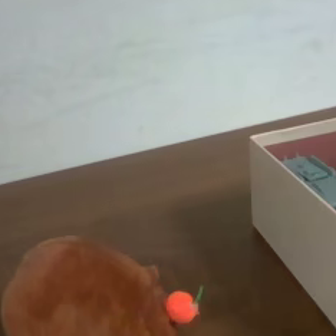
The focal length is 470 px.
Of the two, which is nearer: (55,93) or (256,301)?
(256,301)

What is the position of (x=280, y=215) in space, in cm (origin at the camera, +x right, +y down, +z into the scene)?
(9.0, 3.9, 37.6)

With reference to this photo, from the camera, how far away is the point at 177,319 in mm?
297

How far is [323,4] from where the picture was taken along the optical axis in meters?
0.645

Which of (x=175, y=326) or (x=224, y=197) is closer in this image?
(x=175, y=326)

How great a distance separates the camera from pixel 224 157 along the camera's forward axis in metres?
0.596

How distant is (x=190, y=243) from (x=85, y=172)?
0.729 feet

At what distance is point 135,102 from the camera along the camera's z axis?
0.617 metres

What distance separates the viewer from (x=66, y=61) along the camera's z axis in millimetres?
571

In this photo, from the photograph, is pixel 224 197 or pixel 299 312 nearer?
pixel 299 312

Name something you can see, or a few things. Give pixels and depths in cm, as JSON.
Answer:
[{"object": "brown plush", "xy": [84, 312], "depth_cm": 27.7}]

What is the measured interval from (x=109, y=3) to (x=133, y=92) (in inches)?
4.37

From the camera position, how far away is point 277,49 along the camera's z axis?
0.649 m

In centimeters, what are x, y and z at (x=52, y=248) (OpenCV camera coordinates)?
(-7.3, 5.1, 29.0)

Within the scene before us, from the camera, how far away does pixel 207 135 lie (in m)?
0.666

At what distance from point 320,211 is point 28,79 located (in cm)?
39.6

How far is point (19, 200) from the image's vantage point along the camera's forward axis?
0.555 metres

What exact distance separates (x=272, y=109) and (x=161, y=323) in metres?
0.457
